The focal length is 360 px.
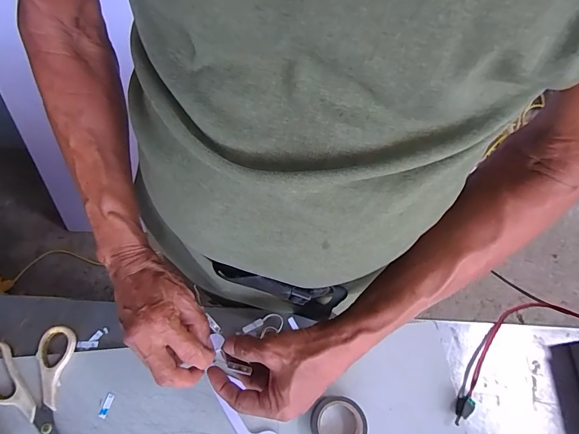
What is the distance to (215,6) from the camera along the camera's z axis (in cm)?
19.2

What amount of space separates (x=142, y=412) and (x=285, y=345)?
0.663 feet

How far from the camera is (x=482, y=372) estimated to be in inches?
17.32

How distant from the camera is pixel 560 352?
464 mm

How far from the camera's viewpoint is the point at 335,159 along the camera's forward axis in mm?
239

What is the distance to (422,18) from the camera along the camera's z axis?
17.0 centimetres

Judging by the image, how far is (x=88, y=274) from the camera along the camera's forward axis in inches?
46.49

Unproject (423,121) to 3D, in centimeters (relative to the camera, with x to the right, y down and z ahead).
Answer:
(8.3, -6.0, 24.4)

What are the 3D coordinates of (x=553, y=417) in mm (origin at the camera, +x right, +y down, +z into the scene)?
(292, 225, 425)

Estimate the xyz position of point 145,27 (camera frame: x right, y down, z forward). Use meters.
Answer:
(-0.103, -0.134, 0.258)

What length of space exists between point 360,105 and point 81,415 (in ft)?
1.369

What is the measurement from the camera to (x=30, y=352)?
1.305ft

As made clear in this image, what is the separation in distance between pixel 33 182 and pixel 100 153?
1.275m

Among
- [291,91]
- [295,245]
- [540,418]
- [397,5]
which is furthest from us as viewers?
[540,418]

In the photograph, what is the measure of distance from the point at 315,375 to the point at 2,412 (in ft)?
1.156

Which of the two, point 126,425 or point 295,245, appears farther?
point 126,425

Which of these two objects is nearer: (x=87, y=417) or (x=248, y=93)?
(x=248, y=93)

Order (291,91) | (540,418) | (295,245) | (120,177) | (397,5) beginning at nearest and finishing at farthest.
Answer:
1. (397,5)
2. (291,91)
3. (295,245)
4. (120,177)
5. (540,418)

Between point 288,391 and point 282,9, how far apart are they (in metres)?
0.283

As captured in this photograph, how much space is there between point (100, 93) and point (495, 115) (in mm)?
336

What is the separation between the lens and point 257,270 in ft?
0.924

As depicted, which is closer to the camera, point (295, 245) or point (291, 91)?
point (291, 91)

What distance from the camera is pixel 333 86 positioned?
226mm
